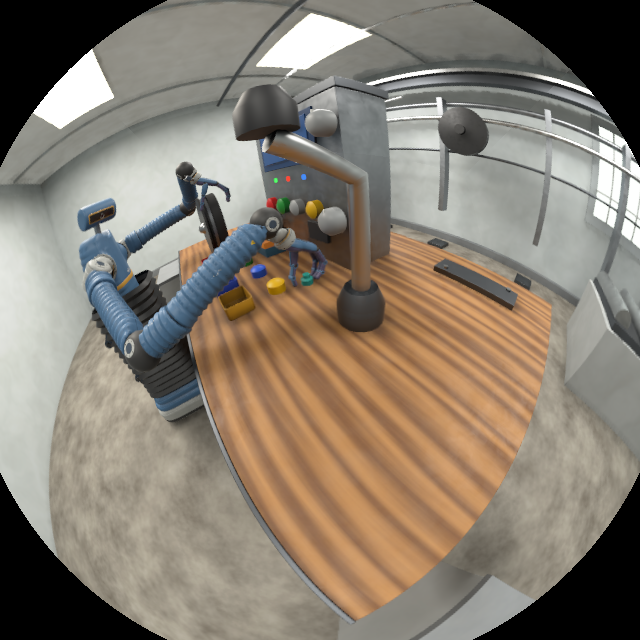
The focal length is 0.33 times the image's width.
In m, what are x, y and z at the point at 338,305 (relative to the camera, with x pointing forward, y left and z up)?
(0.496, -0.043, 0.034)

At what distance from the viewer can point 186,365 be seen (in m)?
1.11

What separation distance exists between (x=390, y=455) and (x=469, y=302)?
19.67 inches

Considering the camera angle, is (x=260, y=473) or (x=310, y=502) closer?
(x=310, y=502)

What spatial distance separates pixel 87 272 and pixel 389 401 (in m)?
1.08

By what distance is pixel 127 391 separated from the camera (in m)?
1.38

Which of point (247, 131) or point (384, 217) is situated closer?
point (247, 131)

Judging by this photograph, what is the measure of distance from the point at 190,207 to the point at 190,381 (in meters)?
1.08

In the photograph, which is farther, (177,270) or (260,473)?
(177,270)

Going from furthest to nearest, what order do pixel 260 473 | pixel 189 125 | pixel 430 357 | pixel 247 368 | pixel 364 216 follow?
pixel 189 125 > pixel 247 368 > pixel 430 357 > pixel 364 216 > pixel 260 473

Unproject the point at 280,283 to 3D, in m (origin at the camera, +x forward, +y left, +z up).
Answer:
(0.652, 0.123, 0.114)

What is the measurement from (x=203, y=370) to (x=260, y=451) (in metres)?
0.25

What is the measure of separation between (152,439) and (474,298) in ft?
6.60

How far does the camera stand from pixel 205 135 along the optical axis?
2.78 m

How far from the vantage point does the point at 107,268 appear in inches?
21.17

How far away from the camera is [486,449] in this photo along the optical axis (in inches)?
9.36

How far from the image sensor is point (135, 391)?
137.8cm

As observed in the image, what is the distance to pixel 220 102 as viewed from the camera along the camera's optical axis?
2234mm

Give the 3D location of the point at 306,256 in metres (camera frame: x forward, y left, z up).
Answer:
(0.869, 0.057, 0.267)

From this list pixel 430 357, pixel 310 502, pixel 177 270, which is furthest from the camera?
pixel 177 270

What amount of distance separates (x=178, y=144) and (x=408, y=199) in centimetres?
480.3

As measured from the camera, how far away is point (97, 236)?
52.6cm

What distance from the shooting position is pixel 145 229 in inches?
35.47
